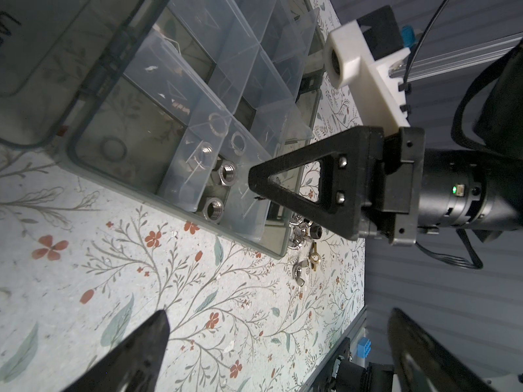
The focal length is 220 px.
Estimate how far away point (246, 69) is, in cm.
18.1
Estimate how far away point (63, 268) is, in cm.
13.2
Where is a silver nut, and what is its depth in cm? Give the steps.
Position in the image: (224, 173)
Edge pixels: (221, 185), (226, 160)
Size in pixels = √((226 - 221)² + (185 - 160)²) = 25 px
True size ≈ 2.5 cm
Distance = focal length × true size / size in pixels = 220 × 2.5 / 25 = 22.0 cm
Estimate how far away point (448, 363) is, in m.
0.066
